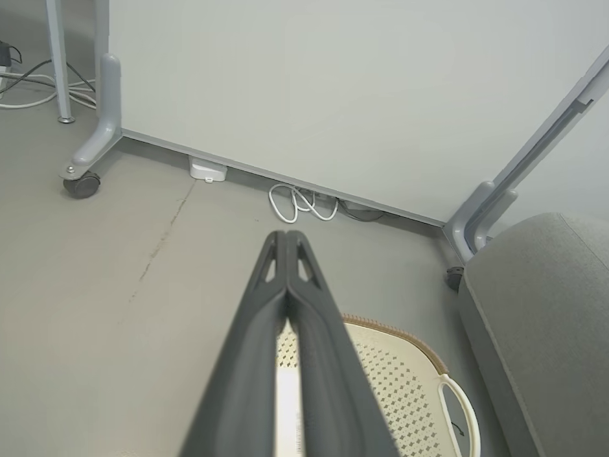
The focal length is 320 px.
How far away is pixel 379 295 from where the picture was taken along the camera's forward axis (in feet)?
2.457

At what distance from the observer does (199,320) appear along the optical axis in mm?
554

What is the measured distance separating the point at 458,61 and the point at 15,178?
95.3 cm

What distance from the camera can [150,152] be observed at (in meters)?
0.831

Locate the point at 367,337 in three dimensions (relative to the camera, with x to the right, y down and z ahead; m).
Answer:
(0.095, 0.165, 0.488)

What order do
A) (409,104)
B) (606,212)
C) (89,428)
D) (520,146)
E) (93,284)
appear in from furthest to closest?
(606,212) → (520,146) → (409,104) → (93,284) → (89,428)

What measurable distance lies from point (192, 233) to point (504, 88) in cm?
75.0

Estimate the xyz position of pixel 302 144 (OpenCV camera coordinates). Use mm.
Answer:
(-6, -206, 770)

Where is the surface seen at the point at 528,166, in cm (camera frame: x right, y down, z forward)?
(57.5, -16.0, 81.1)

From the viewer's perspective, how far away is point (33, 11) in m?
1.245

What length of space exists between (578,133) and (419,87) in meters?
0.425

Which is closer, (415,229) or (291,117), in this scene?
(291,117)

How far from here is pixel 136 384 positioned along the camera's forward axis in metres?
0.452

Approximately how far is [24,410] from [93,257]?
0.258m

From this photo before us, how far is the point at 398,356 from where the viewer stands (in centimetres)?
50.3

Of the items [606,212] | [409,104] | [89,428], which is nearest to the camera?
[89,428]

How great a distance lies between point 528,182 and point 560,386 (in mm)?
572

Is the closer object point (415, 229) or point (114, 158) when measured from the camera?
point (114, 158)

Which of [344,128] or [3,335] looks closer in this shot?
[3,335]

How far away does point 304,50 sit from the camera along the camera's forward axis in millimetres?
626

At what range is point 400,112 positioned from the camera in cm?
71.4

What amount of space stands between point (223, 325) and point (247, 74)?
1.675 feet

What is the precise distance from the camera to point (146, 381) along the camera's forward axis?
1.507ft
